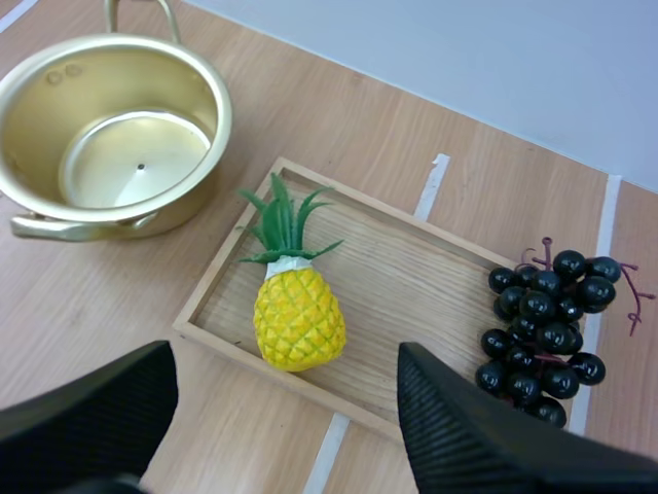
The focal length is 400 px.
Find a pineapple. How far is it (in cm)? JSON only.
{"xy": [298, 318], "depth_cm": 23.9}
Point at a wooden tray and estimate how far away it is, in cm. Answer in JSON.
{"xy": [407, 282], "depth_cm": 31.7}
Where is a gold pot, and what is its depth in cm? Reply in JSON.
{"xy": [115, 120], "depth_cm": 34.6}
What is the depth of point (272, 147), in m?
0.364
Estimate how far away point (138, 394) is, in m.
0.095
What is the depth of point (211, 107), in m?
0.321
